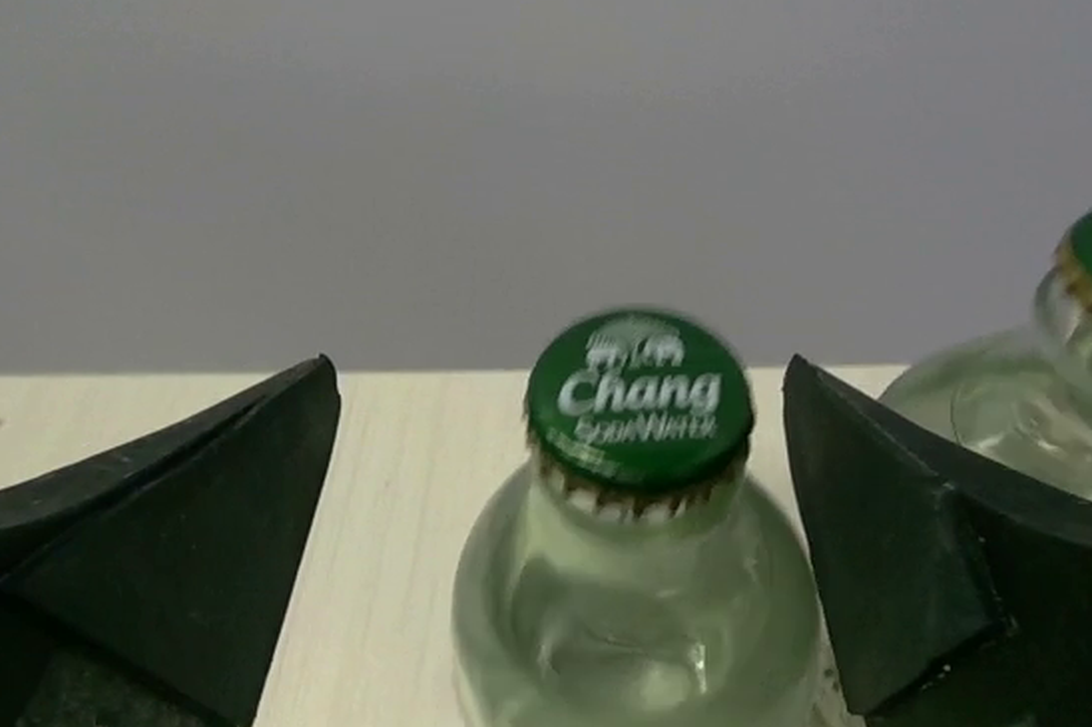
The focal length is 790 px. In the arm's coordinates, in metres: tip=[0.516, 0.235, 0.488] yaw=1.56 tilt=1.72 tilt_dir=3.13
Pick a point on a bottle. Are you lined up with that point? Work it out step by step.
Bottle: pixel (1083, 397)
Going straight down, the gripper lands at: (589, 651)
Gap right in the image ≈ 0.082 m
Gap up in the image ≈ -0.022 m, after correcting for the viewing angle (in raw pixels, the point is above the landing spot)
Image right, in the arm's axes = (cos(yaw), sin(yaw)) = (cos(1.56), sin(1.56)) = (0.011, 1.000)
Image up, in the arm's axes = (-sin(yaw), cos(yaw)) = (-1.000, 0.011)
Move = gap right × image right + gap up × image up = 0.082 × (0.011, 1.000) + (-0.022) × (-1.000, 0.011) = (0.023, 0.082) m
New position = tip + move = (0.516, 0.235) + (0.023, 0.082) = (0.539, 0.317) m
Length of the move = √(0.023² + 0.082²) = 0.085 m
Lined up (within 0.02 m)? 0.085 ≥ 0.02, so no
